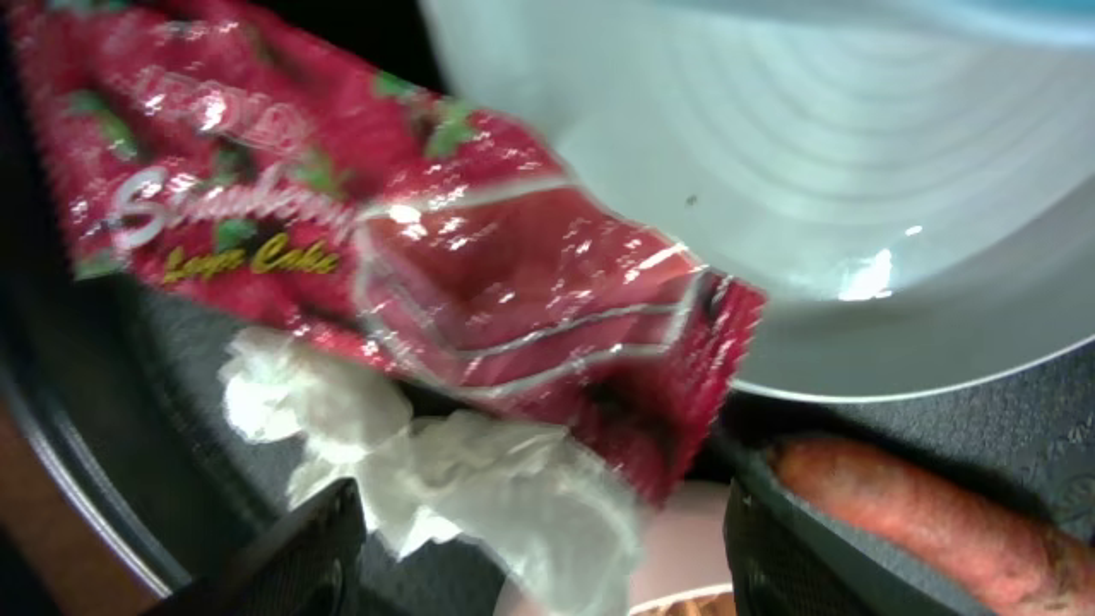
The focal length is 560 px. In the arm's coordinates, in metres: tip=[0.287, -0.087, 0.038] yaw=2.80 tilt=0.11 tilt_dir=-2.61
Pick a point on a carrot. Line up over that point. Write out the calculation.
Carrot: at (1020, 565)
Where the gripper would land: (543, 505)
Gap right in the picture ≈ 0.129 m
Gap up in the picture ≈ -0.049 m
Picture right, in the arm's axes = (cos(yaw), sin(yaw)) = (cos(2.80), sin(2.80)) = (-0.942, 0.335)
Picture up, in the arm's axes = (-sin(yaw), cos(yaw)) = (-0.335, -0.942)
Move = gap right × picture right + gap up × picture up = 0.129 × (-0.942, 0.335) + (-0.049) × (-0.335, -0.942) = (-0.105, 0.089) m
Goal = tip + move = (0.287, -0.087) + (-0.105, 0.089) = (0.182, 0.002) m
Distance to move = √((-0.105)² + 0.089²) = 0.138 m
Lined up to begin with (within 0.02 m)? 0.138 ≥ 0.02, so no
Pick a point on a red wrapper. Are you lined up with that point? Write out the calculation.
Red wrapper: at (305, 194)
Where the gripper would land: (543, 505)
Gap right in the picture ≈ -0.041 m
Gap up in the picture ≈ 0.049 m
Picture right, in the arm's axes = (cos(yaw), sin(yaw)) = (cos(2.80), sin(2.80)) = (-0.942, 0.335)
Picture up, in the arm's axes = (-sin(yaw), cos(yaw)) = (-0.335, -0.942)
Move = gap right × picture right + gap up × picture up = -0.041 × (-0.942, 0.335) + 0.049 × (-0.335, -0.942) = (0.022, -0.060) m
Goal = tip + move = (0.287, -0.087) + (0.022, -0.060) = (0.309, -0.147) m
Distance to move = √(0.022² + (-0.060)²) = 0.064 m
Lined up (within 0.02 m)? 0.064 ≥ 0.02, so no
